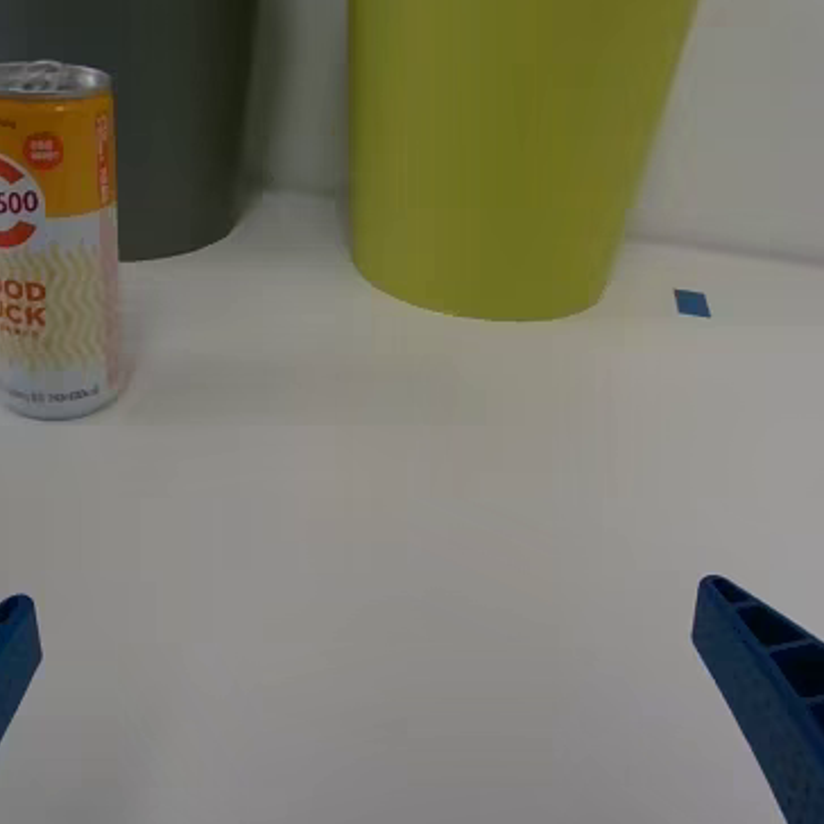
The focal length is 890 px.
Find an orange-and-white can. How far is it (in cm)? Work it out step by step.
Position in the image: (41, 238)
Endpoints: (34, 61), (55, 420)
Apparent span = sqrt((55 - 34)**2 + (420 - 61)**2) = 360 px
Physical span ~ 14.1 cm
Depth = focal length * physical span / apparent span = 890 * 14.1 / 360 = 34.9 cm
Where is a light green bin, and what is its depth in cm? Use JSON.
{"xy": [521, 66], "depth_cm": 41.7}
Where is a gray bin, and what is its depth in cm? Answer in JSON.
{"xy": [80, 10], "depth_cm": 43.9}
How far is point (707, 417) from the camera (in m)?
0.42
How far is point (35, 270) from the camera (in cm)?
32.9
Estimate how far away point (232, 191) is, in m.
0.56
